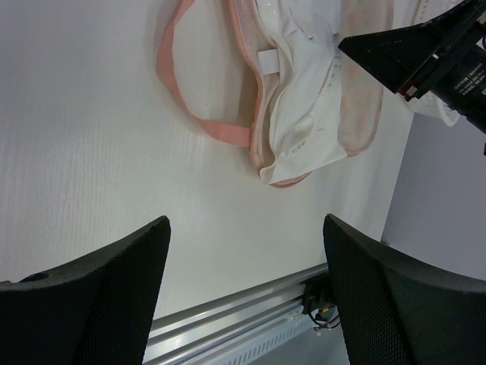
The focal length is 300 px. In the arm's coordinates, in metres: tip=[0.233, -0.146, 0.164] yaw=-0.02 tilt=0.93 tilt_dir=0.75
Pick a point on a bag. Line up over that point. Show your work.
Bag: at (299, 132)
Going straight down, the gripper lands at: (121, 168)
Offset right in the picture: about 0.223 m
Offset up in the picture: about 0.013 m
Picture right, in the arm's axes = (cos(yaw), sin(yaw)) = (cos(-0.02), sin(-0.02)) = (1.000, -0.020)
Picture up, in the arm's axes = (-sin(yaw), cos(yaw)) = (0.020, 1.000)
Move = offset right * picture right + offset up * picture up = 0.223 * (1.000, -0.020) + 0.013 * (0.020, 1.000) = (0.223, 0.009) m
Target = tip + move = (0.233, -0.146) + (0.223, 0.009) = (0.456, -0.137) m
Distance to move = sqrt(0.223^2 + 0.009^2) = 0.223 m
Lined up before the move (within 0.02 m)? 0.223 >= 0.02, so no
